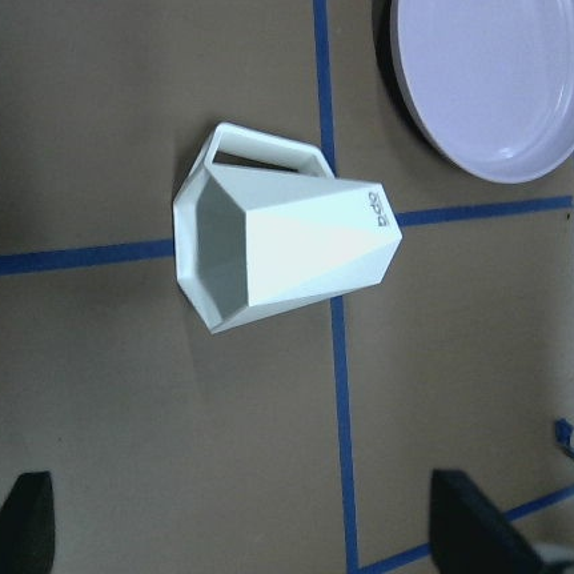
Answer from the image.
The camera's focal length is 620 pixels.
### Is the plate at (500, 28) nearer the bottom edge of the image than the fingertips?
no

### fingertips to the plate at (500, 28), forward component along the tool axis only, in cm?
30.9cm

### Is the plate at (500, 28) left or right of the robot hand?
right

